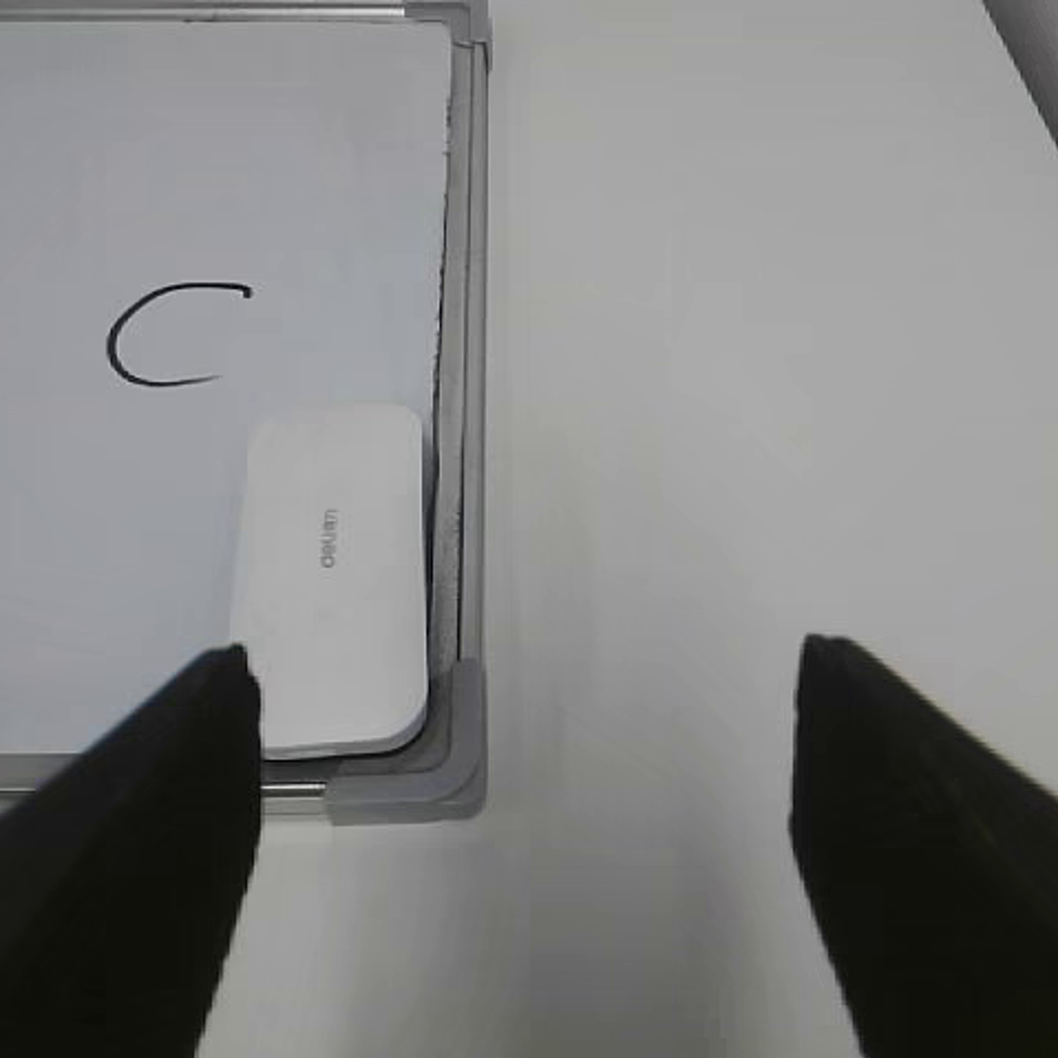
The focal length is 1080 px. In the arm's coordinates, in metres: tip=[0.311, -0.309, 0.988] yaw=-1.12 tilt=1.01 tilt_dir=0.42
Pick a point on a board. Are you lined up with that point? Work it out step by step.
Board: pixel (332, 244)
Going straight down, the gripper lands at: (485, 1010)
Error right in the picture: about -0.067 m
Error up in the picture: about 0.310 m
Picture right, in the arm's axes = (cos(yaw), sin(yaw)) = (cos(-1.12), sin(-1.12)) = (0.436, -0.900)
Picture up, in the arm's axes = (-sin(yaw), cos(yaw)) = (0.900, 0.436)
Move = error right * picture right + error up * picture up = -0.067 * (0.436, -0.900) + 0.310 * (0.900, 0.436) = (0.250, 0.195) m
Target = tip + move = (0.311, -0.309) + (0.250, 0.195) = (0.561, -0.114) m
Distance to move = sqrt(0.250^2 + 0.195^2) = 0.317 m
Lined up (within 0.02 m)? 0.317 >= 0.02, so no
